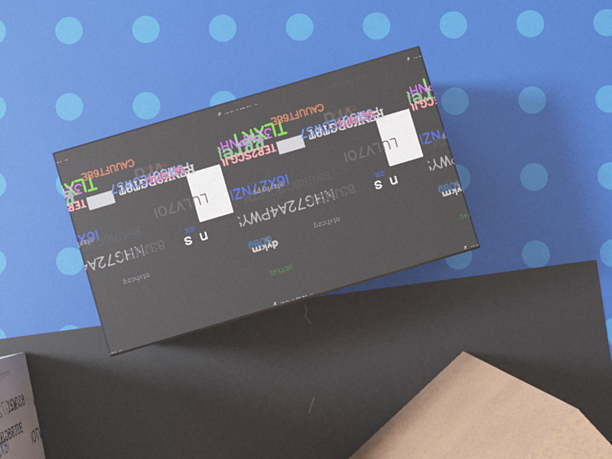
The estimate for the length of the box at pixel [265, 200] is 131 mm.
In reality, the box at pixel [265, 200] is 72 mm wide.
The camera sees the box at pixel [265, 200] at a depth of 338 mm.
